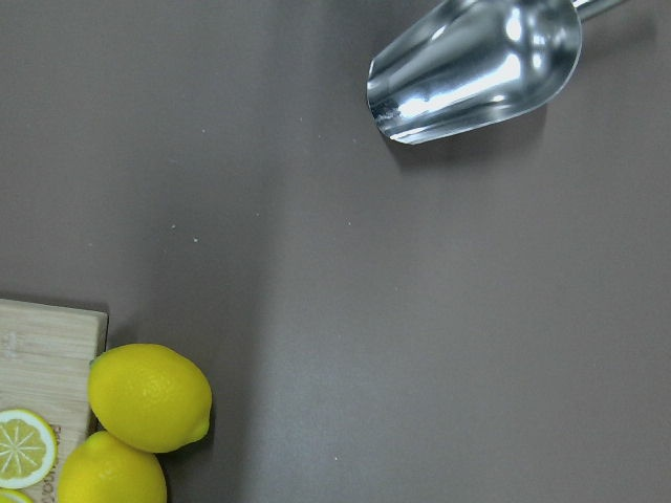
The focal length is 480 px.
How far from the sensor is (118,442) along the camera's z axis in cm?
32.9

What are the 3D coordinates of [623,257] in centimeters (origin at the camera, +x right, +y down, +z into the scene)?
(22.1, 0.6, 37.3)

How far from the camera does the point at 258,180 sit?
1.213ft

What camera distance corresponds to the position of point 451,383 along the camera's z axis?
374 mm

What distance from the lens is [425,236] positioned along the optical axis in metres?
0.371

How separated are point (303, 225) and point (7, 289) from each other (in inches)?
9.13

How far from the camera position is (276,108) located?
0.369m

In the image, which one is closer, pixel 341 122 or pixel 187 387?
pixel 187 387

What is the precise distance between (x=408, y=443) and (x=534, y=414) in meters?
0.100

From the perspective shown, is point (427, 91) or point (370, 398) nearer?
point (427, 91)

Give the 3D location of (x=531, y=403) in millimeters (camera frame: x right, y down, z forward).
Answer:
(150, 119, 374)

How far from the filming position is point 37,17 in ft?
1.202

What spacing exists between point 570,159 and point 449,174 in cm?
9.4

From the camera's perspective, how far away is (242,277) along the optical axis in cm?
37.1

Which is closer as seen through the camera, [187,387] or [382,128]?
[187,387]

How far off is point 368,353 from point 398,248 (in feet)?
0.275

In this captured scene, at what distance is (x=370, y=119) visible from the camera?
0.370 meters

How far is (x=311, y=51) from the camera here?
36.8 cm

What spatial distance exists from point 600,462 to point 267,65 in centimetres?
40.0

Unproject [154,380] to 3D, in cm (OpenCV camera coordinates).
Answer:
(-12.0, 8.6, 32.0)

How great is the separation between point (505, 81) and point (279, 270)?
21.5 cm
